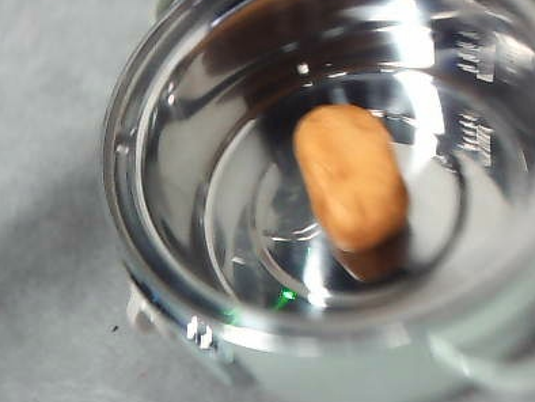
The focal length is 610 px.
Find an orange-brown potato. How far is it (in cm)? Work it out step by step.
Location: (349, 175)
Edge pixels: (330, 106), (374, 246)
Size in pixels = sqrt((374 - 330)^2 + (246 - 106)^2) = 147 px
True size: about 8.4 cm
Distance = focal length * true size / size in pixels = 610 * 8.4 / 147 = 34.9 cm
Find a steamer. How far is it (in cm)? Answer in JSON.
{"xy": [387, 360], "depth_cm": 25.7}
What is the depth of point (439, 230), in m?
0.363
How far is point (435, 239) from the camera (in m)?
0.361
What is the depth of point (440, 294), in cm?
25.1
